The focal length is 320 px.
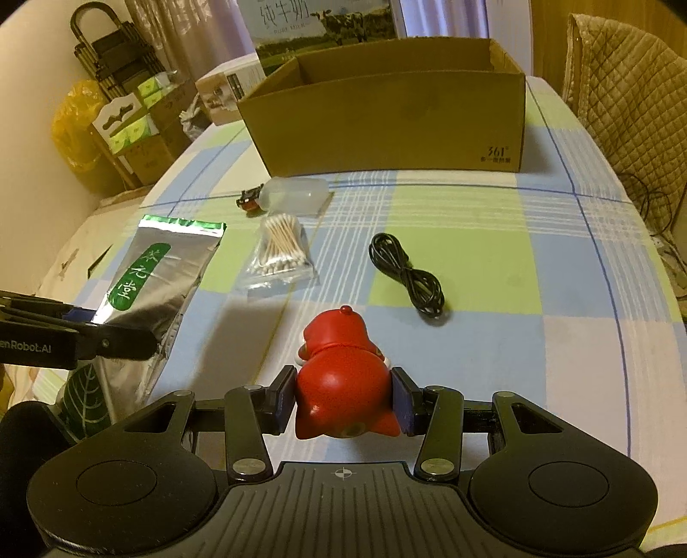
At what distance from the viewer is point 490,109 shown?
27.0 centimetres

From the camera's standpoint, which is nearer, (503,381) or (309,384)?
(309,384)

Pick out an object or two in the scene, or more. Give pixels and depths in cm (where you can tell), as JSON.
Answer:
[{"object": "translucent plastic case", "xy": [296, 195], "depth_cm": 36.2}, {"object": "cardboard box", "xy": [387, 112], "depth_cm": 30.7}, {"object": "coiled black cable", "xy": [408, 275]}]

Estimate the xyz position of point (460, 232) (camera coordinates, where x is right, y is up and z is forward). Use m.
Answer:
(0.113, 0.063, 0.295)

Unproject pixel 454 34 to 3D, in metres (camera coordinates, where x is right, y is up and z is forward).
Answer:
(0.484, 1.159, 1.002)

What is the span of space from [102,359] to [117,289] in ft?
0.153

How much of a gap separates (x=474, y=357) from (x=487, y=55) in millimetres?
459

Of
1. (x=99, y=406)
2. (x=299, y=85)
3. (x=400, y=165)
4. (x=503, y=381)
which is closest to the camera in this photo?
(x=99, y=406)

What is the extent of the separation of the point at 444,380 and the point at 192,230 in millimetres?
213

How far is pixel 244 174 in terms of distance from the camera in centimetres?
46.4

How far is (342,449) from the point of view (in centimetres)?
20.4

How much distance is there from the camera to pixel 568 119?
0.380 metres

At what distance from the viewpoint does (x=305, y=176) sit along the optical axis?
0.415 m

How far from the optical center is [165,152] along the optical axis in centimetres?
107.5

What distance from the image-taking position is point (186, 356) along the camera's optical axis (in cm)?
28.0

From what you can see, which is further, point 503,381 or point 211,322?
point 211,322

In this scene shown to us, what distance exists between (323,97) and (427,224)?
0.182 meters

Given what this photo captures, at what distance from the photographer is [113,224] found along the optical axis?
114.5 centimetres
